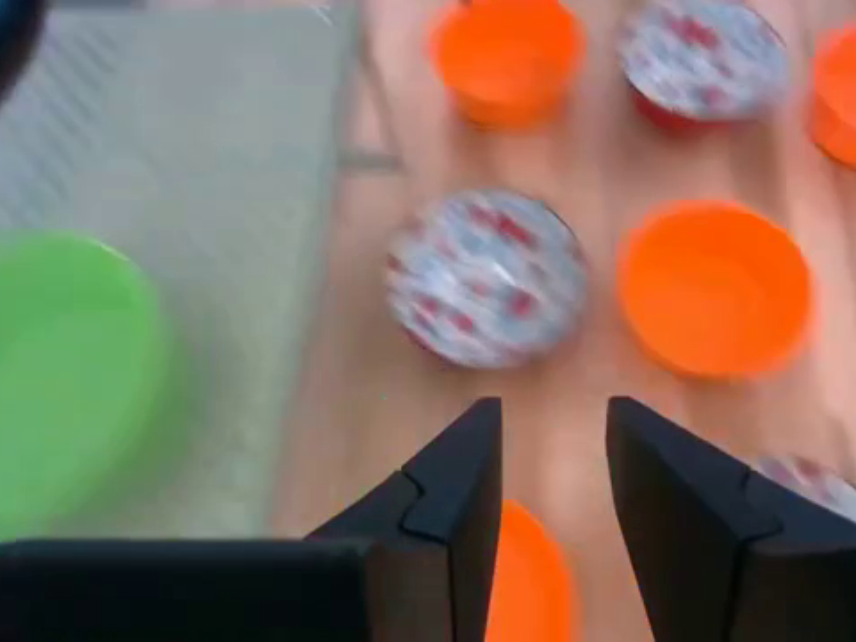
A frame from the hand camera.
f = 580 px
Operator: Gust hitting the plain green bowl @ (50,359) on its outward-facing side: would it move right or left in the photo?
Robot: right
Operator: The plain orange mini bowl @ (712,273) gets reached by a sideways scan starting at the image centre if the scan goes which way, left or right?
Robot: right
